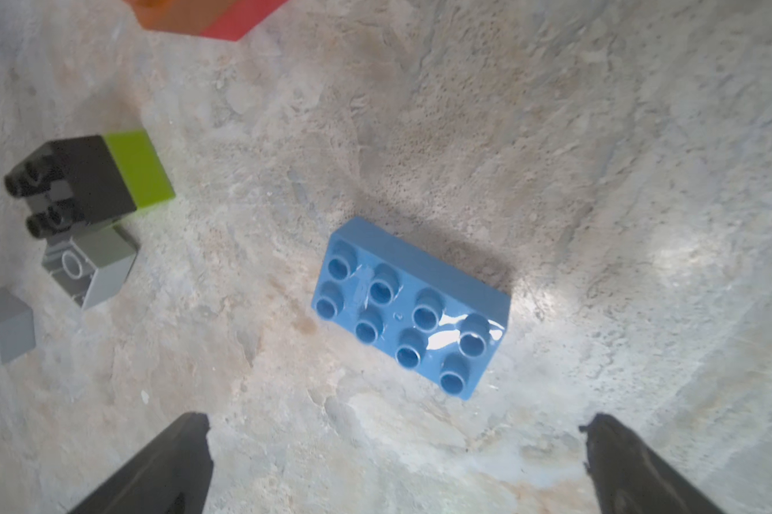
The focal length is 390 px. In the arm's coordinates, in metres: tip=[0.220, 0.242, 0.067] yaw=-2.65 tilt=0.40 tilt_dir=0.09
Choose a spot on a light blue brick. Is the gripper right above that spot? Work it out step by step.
Light blue brick: at (409, 309)
Spot straight below the gripper: (442, 329)
Gap right in the image ≈ -0.012 m
Gap up in the image ≈ 0.004 m
Image right, in the arm's axes = (cos(yaw), sin(yaw)) = (cos(-2.65), sin(-2.65)) = (-0.882, -0.472)
Image up, in the arm's axes = (-sin(yaw), cos(yaw)) = (0.472, -0.882)
Move = gap right * image right + gap up * image up = -0.012 * (-0.882, -0.472) + 0.004 * (0.472, -0.882) = (0.012, 0.002) m
Goal = tip + move = (0.220, 0.242) + (0.012, 0.002) = (0.232, 0.244) m
Length of the move = sqrt(0.012^2 + 0.002^2) = 0.012 m
Lined up (within 0.02 m)? 0.012 < 0.02, so yes
